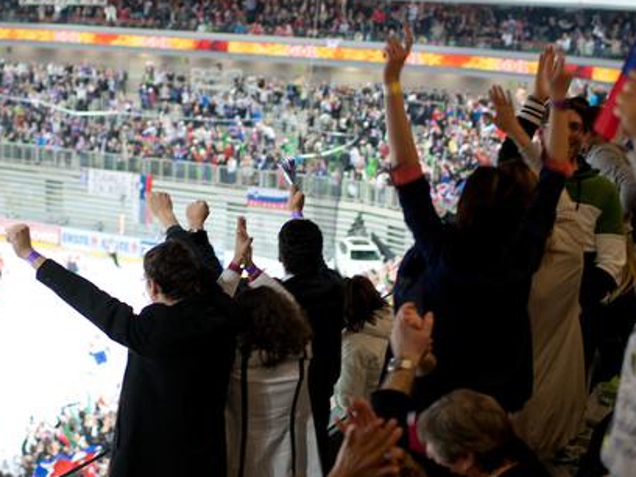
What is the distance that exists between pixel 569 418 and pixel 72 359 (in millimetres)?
11530

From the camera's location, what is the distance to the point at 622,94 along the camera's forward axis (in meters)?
1.49

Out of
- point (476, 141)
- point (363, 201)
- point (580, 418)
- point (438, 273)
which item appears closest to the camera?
point (438, 273)

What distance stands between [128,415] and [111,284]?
14488mm

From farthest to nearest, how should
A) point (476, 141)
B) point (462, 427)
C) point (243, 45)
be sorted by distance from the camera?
point (243, 45), point (476, 141), point (462, 427)

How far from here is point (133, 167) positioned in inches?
704

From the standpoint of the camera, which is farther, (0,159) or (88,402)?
(0,159)

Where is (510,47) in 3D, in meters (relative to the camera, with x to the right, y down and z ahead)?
(4.38, -4.36, 21.84)

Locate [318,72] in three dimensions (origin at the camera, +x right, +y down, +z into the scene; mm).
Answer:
(11, -4508, 25531)

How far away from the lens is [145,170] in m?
17.7

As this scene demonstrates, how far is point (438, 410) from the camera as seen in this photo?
5.79 ft

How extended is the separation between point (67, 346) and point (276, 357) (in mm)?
11823

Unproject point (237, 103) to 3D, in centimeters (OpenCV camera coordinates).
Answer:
(-209, -350, 2423)

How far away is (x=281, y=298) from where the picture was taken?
245 cm

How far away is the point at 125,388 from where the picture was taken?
2.44 metres

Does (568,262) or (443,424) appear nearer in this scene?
(443,424)

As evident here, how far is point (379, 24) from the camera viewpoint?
24438 mm

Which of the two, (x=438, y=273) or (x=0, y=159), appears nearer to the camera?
(x=438, y=273)

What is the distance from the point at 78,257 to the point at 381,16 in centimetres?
1111

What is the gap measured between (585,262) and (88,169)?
54.2 ft

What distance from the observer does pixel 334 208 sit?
15.7 meters

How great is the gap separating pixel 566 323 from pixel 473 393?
82 centimetres

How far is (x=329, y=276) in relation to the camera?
2899 millimetres
